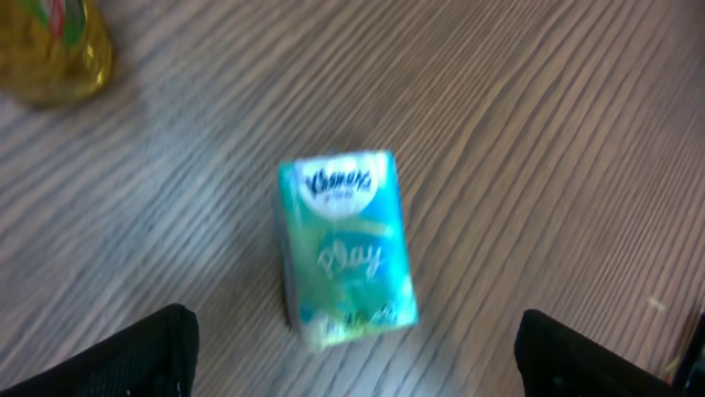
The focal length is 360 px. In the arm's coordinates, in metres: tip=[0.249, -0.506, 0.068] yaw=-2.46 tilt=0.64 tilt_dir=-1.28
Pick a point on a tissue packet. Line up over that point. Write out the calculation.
Tissue packet: at (347, 248)
Spot straight below the gripper: (321, 303)
Error right in the image ≈ 0.008 m
Error up in the image ≈ 0.021 m
Image right, in the arm's axes = (cos(yaw), sin(yaw)) = (cos(-2.46), sin(-2.46)) = (-0.777, -0.630)
Image up, in the arm's axes = (-sin(yaw), cos(yaw)) = (0.630, -0.777)
Move = error right · image right + error up · image up = 0.008 · (-0.777, -0.630) + 0.021 · (0.630, -0.777) = (0.007, -0.021) m
New position = tip + move = (0.249, -0.506) + (0.007, -0.021) = (0.256, -0.527) m
Length of the move = √(0.007² + (-0.021)²) = 0.022 m
Lined up before moving (within 0.02 m)? 0.022 ≥ 0.02, so no
